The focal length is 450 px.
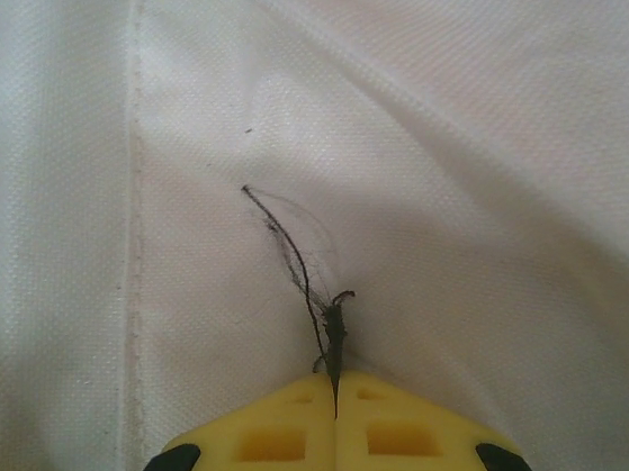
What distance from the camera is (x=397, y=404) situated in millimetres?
73

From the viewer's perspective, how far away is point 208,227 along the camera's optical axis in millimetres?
90

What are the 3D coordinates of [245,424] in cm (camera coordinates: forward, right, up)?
(6.9, -1.1, -2.9)

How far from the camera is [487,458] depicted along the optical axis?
0.058 metres

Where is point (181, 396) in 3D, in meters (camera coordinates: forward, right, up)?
(0.090, -0.027, -0.032)

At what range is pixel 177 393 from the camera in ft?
0.293

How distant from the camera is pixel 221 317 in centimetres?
9.1

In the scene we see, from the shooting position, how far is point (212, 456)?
61mm

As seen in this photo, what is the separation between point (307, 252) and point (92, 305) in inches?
1.68

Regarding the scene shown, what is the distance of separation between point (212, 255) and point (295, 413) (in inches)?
1.39

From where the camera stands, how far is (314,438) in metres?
0.065

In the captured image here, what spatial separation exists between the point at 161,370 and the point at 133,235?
2.7 centimetres

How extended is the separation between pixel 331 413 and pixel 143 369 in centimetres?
4.0

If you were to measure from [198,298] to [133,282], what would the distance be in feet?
0.042

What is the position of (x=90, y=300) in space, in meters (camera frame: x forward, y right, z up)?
(0.086, -0.043, -0.013)

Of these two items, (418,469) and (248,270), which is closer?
(418,469)

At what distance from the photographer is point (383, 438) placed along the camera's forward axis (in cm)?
7.0

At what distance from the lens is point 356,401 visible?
0.075 meters

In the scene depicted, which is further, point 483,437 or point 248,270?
point 248,270
